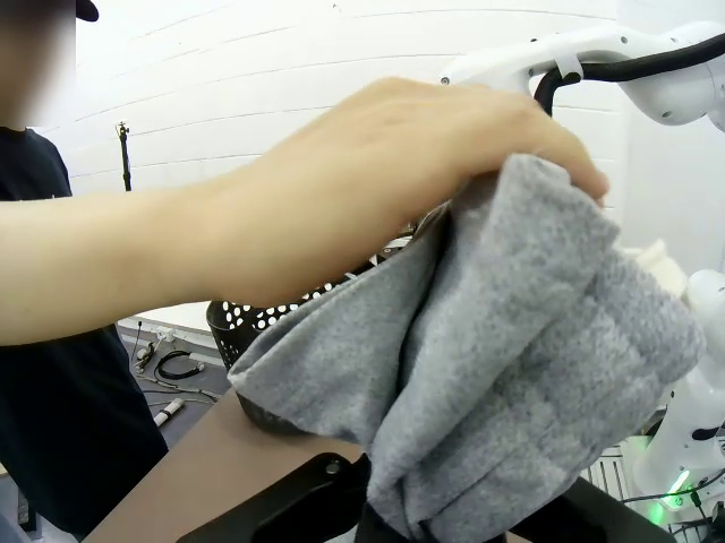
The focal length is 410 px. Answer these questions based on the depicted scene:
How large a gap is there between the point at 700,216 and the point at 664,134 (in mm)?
378

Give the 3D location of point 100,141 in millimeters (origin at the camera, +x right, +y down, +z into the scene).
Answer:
(-1588, -819, 2027)

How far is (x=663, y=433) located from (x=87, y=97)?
9.699 feet

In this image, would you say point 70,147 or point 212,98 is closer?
point 212,98

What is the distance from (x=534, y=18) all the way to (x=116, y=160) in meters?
2.27

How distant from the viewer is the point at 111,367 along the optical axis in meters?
0.51

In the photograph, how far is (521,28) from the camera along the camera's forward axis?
129.7 centimetres

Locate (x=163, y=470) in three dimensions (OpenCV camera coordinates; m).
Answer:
(-0.291, 0.284, 0.504)

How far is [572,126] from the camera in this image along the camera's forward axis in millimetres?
1356

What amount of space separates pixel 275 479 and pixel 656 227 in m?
1.62

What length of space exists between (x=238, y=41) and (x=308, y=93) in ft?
1.49

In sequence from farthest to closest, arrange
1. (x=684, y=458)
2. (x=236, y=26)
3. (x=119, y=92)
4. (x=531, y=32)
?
1. (x=119, y=92)
2. (x=236, y=26)
3. (x=531, y=32)
4. (x=684, y=458)

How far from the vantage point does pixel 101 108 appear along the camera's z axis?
6.354 ft

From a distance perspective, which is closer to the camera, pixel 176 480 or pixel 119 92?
pixel 176 480

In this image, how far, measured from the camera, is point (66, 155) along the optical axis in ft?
7.02

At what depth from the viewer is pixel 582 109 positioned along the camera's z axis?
131.7cm

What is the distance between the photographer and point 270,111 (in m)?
1.67

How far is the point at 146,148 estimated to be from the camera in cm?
194.2

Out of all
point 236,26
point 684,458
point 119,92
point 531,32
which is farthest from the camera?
point 119,92

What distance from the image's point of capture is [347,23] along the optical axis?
145.2cm

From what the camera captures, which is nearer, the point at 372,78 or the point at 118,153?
the point at 372,78

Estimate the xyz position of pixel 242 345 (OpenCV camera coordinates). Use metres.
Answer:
(-0.154, 0.089, 0.508)

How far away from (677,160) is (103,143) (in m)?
2.93
